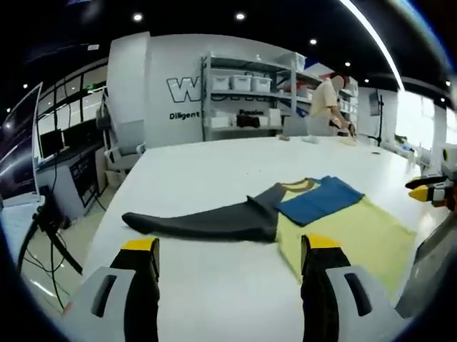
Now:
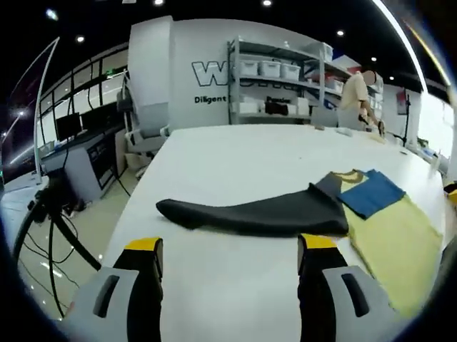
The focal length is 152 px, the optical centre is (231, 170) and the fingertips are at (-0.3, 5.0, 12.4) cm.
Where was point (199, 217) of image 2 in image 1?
[153, 226]
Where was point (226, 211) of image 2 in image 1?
[174, 221]
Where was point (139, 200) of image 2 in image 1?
[113, 214]
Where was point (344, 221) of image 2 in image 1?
[272, 228]
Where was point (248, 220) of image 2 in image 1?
[187, 228]
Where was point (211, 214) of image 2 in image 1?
[162, 224]
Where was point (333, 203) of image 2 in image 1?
[265, 213]
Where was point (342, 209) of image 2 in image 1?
[275, 218]
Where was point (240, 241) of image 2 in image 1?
[182, 244]
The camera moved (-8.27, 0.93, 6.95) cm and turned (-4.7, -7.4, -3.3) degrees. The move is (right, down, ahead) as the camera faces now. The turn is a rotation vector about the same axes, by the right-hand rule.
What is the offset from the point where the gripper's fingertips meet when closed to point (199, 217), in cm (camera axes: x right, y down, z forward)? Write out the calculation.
Match in image 1: (153, 226)
Lens distortion: too large to triangulate
Depth by eye ≈ 21.7 cm
Right of the camera ≈ -4.9 cm
Down from the camera ≈ 7.0 cm
Offset = (right, down, depth) - fingertips = (-4.9, 7.0, 21.7) - (-0.3, 5.0, 12.4) = (-4.6, 2.0, 9.3) cm
Is that point where the fingertips would close? no
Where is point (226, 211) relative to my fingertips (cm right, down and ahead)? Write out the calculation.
Match in image 1: (174, 221)
Lens distortion: too large to triangulate
Depth by eye ≈ 23.7 cm
Right of the camera ≈ -0.9 cm
Down from the camera ≈ 6.5 cm
Offset = (right, down, depth) - fingertips = (-0.9, 6.5, 23.7) - (-0.3, 5.0, 12.4) = (-0.6, 1.5, 11.3) cm
Is that point where the fingertips would close? no
